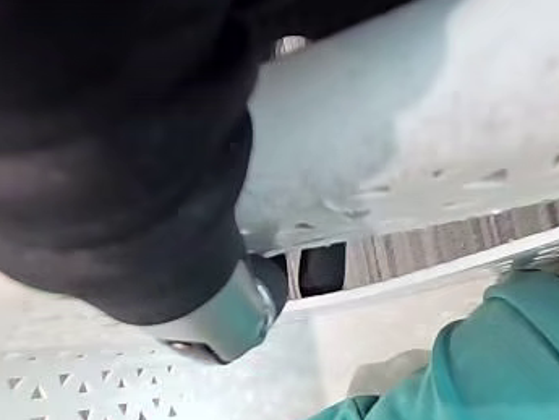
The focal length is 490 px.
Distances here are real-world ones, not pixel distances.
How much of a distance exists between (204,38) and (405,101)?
27mm

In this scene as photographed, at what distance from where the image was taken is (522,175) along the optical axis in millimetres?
74

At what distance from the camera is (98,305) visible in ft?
0.233

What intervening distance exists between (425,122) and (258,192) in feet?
0.087

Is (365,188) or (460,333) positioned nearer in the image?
(365,188)

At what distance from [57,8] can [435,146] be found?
4.5 cm

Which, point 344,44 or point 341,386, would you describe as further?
point 341,386

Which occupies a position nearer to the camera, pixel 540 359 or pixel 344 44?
pixel 344 44

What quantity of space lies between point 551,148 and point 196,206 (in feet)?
0.158

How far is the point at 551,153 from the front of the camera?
0.065 meters

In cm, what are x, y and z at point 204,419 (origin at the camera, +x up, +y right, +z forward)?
(-11.2, -4.0, 25.7)

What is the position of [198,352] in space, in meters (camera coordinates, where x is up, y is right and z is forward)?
(-0.028, -0.016, 0.094)

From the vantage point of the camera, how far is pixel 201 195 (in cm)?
6.2

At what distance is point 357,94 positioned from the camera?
0.064 meters

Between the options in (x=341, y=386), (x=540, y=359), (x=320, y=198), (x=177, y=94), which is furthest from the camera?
(x=341, y=386)

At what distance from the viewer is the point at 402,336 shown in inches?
8.74

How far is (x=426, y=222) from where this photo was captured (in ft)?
0.324

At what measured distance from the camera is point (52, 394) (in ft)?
0.625

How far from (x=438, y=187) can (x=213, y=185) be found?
35mm

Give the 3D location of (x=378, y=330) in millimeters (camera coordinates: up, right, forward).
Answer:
(-59, 48, 230)

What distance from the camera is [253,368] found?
10.09 inches

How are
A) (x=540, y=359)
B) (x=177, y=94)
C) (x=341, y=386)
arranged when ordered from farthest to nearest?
(x=341, y=386), (x=540, y=359), (x=177, y=94)
